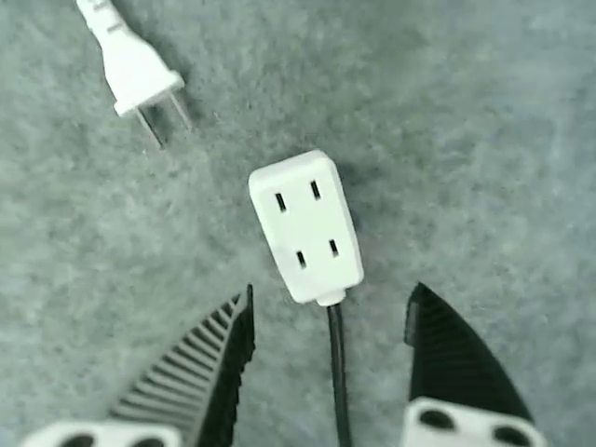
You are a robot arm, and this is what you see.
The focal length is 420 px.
The camera sees pixel (x=474, y=97) at a depth of six inches.
The estimated depth of the loose two-prong plug seen at (x=138, y=80) from the camera is five inches.
Measured from the camera, the white outlet socket seen at (x=304, y=229) is six inches away.
